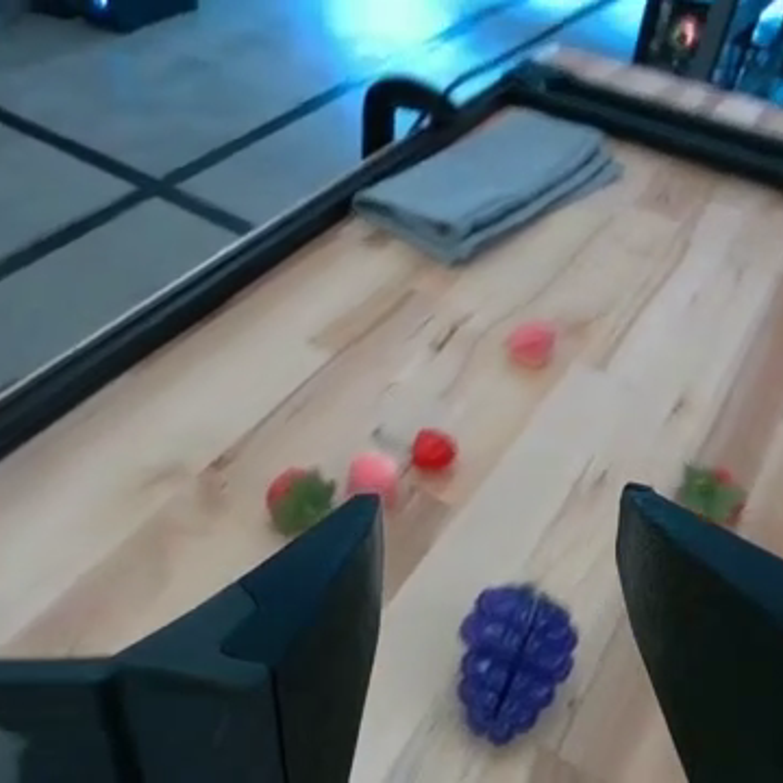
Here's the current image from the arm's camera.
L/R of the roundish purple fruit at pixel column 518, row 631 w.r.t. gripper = Right.
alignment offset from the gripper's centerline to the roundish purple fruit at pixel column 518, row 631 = Right by 0.025 m, down by 0.133 m.
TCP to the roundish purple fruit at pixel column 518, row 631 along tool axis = 0.143 m.
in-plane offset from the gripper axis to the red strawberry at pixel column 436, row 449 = Left by 0.008 m, down by 0.104 m.
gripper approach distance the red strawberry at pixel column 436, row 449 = 0.261 m.
